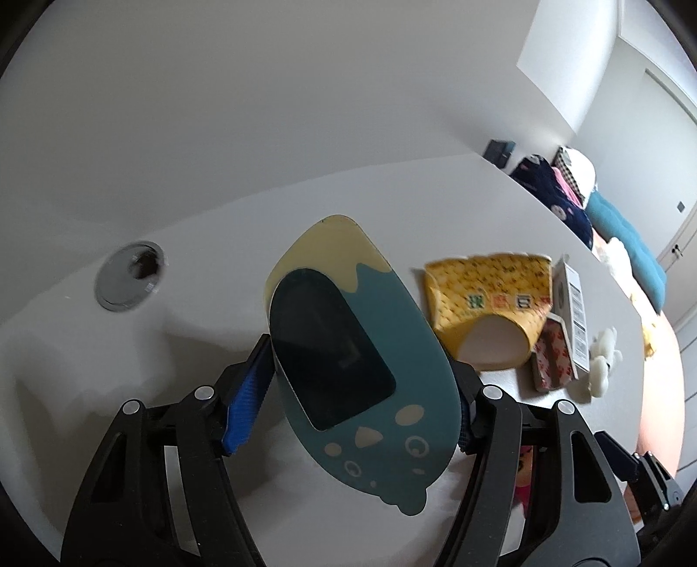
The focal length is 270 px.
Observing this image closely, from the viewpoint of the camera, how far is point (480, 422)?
0.065m

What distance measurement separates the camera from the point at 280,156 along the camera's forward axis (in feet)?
0.718

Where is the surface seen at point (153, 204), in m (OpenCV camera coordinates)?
(-0.154, -0.058, 0.164)

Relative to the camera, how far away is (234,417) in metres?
0.068

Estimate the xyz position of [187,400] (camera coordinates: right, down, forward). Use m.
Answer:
(-0.051, 0.038, 0.067)

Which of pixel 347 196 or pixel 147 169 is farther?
pixel 347 196

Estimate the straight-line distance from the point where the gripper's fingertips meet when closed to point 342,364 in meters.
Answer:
0.052

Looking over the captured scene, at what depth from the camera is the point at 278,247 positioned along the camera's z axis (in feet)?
0.638

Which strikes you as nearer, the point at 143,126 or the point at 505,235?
the point at 143,126

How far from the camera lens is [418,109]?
278mm

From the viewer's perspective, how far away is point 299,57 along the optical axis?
152 millimetres

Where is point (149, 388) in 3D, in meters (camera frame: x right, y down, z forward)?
(-0.112, 0.061, 0.110)

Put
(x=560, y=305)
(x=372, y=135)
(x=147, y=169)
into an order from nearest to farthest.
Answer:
(x=147, y=169) < (x=560, y=305) < (x=372, y=135)

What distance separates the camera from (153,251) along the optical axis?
165 millimetres

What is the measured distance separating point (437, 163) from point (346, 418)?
38.7cm

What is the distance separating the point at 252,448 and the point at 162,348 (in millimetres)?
78

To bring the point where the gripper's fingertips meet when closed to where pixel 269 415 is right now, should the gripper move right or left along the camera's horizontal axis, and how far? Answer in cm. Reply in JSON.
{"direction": "left", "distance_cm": 4.1}

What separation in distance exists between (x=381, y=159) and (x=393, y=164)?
23mm

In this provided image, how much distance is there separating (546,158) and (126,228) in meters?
1.650

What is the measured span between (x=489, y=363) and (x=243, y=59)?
260 millimetres

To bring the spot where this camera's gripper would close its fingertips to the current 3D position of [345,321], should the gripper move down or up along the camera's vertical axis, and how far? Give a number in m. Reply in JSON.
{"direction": "up", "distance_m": 0.022}

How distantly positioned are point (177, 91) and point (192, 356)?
0.556 ft

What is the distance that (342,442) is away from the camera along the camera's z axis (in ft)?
0.258

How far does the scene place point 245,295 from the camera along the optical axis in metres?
0.163

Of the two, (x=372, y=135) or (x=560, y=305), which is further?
(x=372, y=135)

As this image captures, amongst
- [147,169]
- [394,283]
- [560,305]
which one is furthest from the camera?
[560,305]

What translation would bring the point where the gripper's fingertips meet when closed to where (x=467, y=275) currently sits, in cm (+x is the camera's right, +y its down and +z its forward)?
(8.7, -3.7, 5.5)
